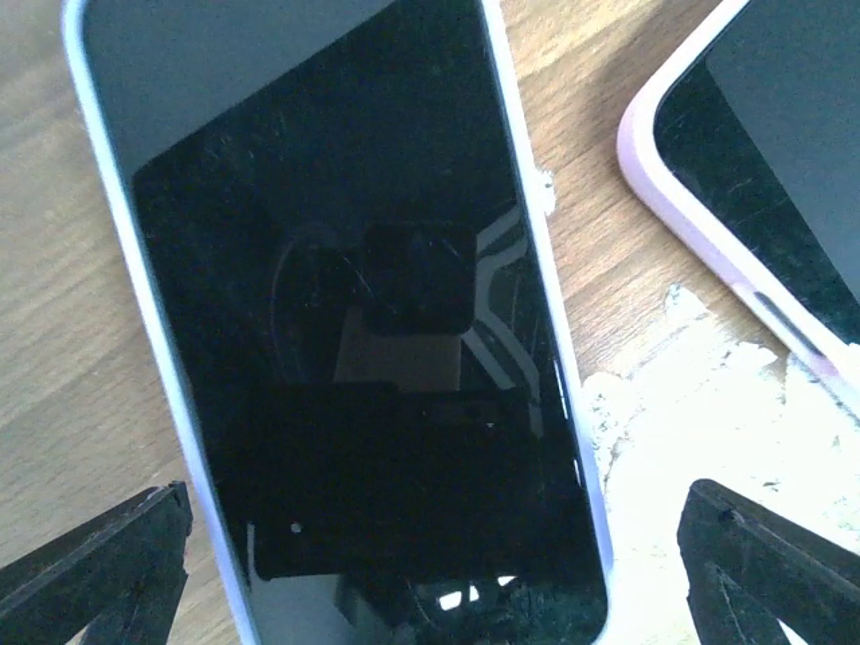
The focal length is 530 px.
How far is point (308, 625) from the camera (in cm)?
10.8
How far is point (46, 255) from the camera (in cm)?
10.6
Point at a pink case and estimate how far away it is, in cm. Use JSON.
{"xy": [649, 178], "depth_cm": 9.8}
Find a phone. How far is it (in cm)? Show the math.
Pixel: (317, 164)
Edges: (156, 359), (554, 272)
Span in the image = √((554 - 156)² + (359 - 272)²) = 407 px
True span ≈ 8.0 cm
Depth = focal length × true span / span in the image = 530 × 8.0 / 407 = 10.4 cm
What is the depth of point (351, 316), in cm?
10.3
